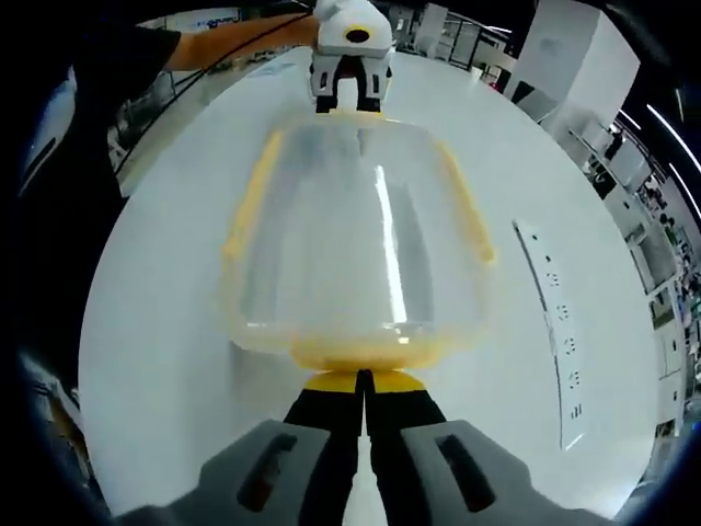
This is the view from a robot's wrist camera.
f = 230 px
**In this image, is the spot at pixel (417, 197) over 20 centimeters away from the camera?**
Yep.

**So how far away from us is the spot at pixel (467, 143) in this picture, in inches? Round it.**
Roughly 14 inches.

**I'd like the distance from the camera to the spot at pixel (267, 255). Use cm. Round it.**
Roughly 19 centimeters.

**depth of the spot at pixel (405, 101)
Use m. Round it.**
Roughly 0.42 meters.

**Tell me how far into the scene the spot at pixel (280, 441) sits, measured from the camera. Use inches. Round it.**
Roughly 2 inches.

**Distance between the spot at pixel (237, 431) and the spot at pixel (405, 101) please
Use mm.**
Roughly 615 millimeters.

